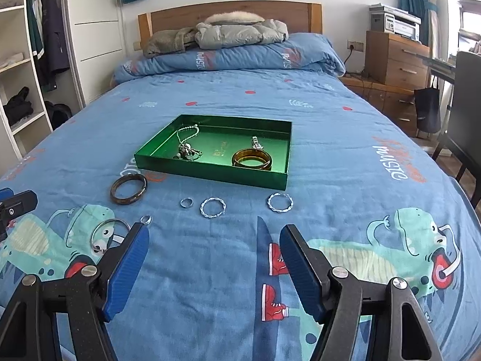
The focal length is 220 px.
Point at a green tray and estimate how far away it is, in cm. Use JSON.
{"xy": [222, 136], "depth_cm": 54.0}
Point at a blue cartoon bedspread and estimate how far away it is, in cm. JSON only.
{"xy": [214, 315], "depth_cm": 20.9}
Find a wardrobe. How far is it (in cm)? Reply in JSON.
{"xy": [95, 26], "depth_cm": 135.8}
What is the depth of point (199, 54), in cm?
130.5
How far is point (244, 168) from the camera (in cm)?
36.6
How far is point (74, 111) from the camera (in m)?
1.467
